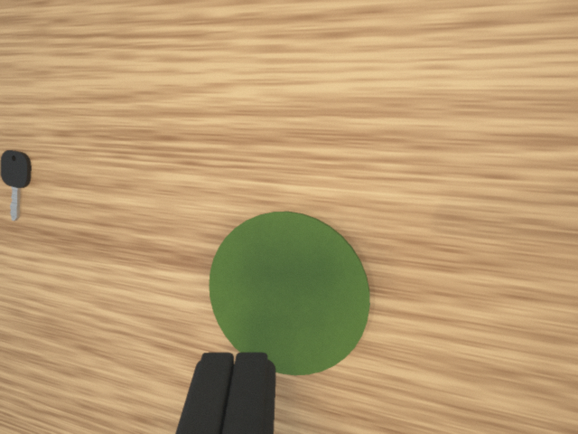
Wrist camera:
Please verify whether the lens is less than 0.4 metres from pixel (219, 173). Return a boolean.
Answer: true
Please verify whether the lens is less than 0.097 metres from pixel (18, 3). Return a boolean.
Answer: false
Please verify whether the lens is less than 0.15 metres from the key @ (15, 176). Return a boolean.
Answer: false
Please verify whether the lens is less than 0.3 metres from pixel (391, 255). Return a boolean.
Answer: true
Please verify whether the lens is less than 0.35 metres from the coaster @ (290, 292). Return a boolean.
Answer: true
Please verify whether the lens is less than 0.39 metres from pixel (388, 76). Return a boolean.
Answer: true
